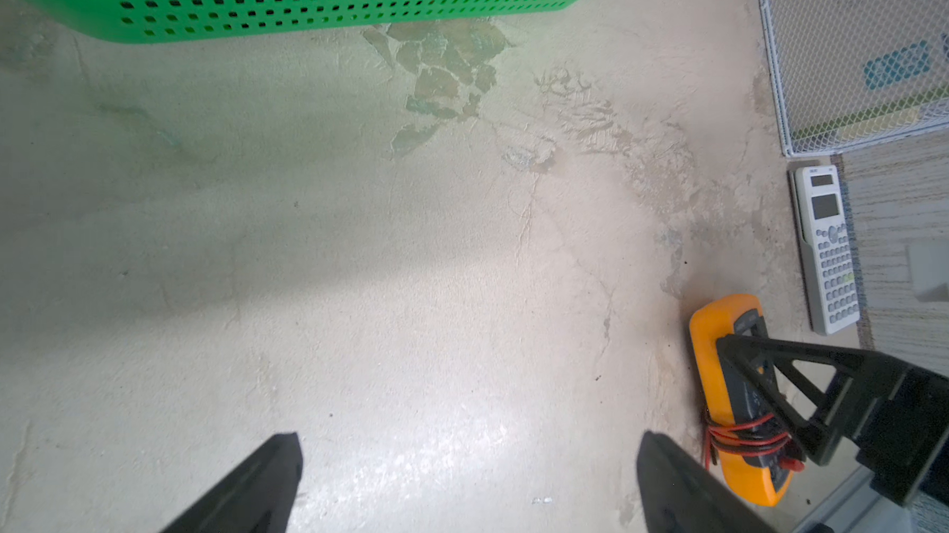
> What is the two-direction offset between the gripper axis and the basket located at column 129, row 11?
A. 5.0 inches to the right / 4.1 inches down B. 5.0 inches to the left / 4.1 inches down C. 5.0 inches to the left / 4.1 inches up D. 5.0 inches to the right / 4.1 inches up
C
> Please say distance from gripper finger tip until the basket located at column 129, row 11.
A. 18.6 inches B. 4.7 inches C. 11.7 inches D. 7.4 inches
D
